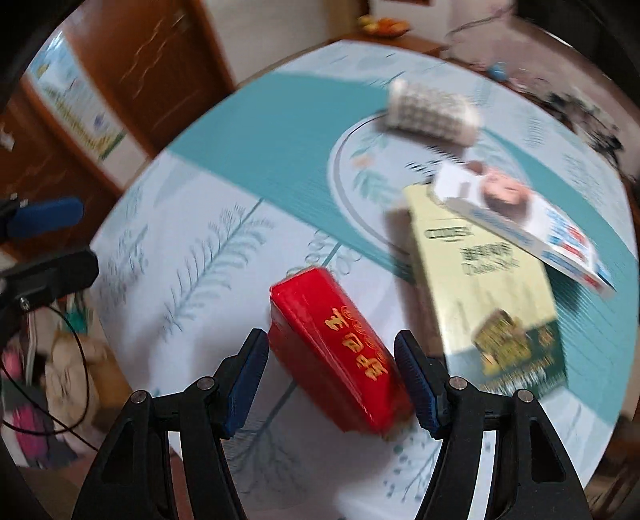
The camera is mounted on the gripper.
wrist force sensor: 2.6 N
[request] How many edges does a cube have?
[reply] A cube has 12 edges.
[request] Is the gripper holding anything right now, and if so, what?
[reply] Nothing, its jaws are open around a red packet
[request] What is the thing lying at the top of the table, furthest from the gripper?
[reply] It is a white cylinder with a bumpy, textured surface, lying on its side.
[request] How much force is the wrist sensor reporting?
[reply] The wrist sensor is reporting 2.6 N.
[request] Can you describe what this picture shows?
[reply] A robot gripper reaches over a round table with a white and teal leaf-patterned cover, where a red packet, a yellow-green box, a white box with a face on it and a white textured cylinder are lying.
[request] For the spot at column 341, row 155 and the spot at column 342, row 321, whose distance to the camera is larger?
[reply] The spot at column 341, row 155 is the farther one.
